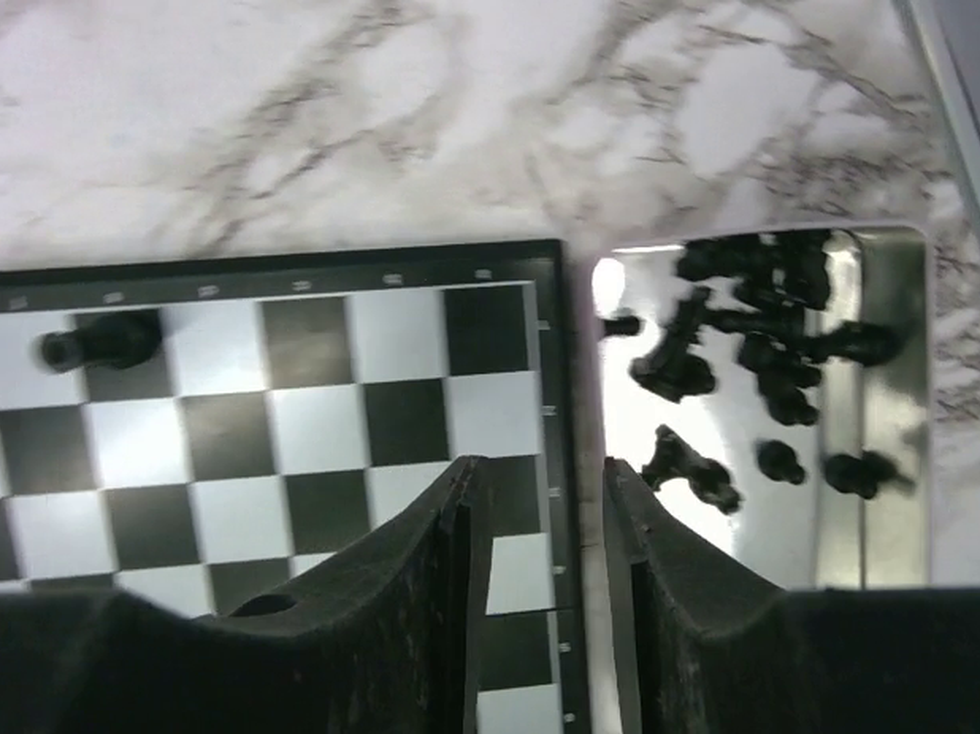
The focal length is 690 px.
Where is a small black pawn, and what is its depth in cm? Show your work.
Location: (114, 341)
Endpoints: (38, 346), (160, 337)
Size in the image = sqrt((160 - 38)^2 + (346 - 337)^2) = 122 px
True size: about 3.8 cm
Distance from the camera = focal length * true size / size in the image = 690 * 3.8 / 122 = 21.5 cm
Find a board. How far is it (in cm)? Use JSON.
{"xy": [172, 479], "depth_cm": 24.7}
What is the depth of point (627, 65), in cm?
25.4
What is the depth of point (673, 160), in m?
0.262
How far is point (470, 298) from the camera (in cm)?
24.7
